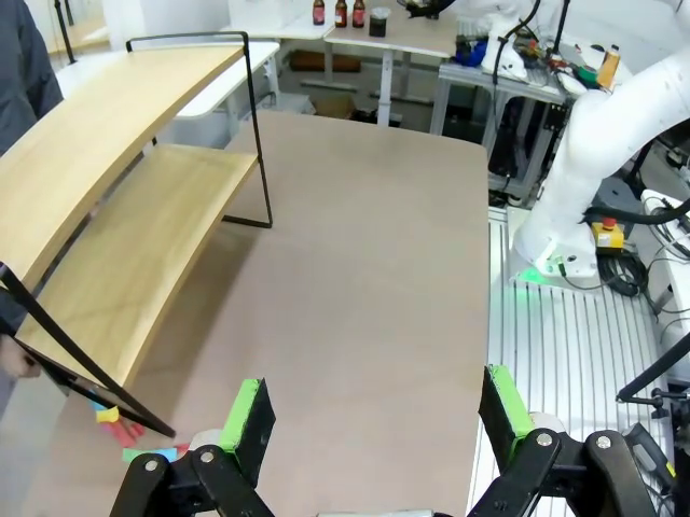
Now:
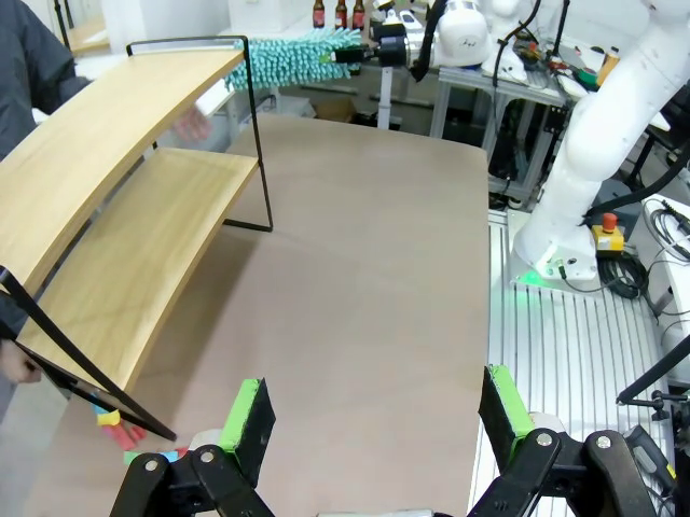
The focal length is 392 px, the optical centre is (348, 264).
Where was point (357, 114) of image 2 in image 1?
[357, 111]
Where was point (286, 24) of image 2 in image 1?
[286, 21]
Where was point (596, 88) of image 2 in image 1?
[596, 86]
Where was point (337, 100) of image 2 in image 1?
[337, 97]
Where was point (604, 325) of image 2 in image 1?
[603, 323]
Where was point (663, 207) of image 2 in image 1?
[663, 205]
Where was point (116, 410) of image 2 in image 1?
[115, 407]
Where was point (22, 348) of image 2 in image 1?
[20, 344]
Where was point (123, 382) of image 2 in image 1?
[122, 379]
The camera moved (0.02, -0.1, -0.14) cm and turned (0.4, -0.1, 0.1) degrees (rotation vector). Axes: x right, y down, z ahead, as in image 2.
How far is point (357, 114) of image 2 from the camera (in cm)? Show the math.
Same point in image 1: (357, 111)
Lens distortion: too large to triangulate
Depth ~ 266.5 cm
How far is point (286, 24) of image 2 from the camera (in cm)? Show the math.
Same point in image 1: (286, 21)
Lens distortion: too large to triangulate
Depth ~ 173.4 cm
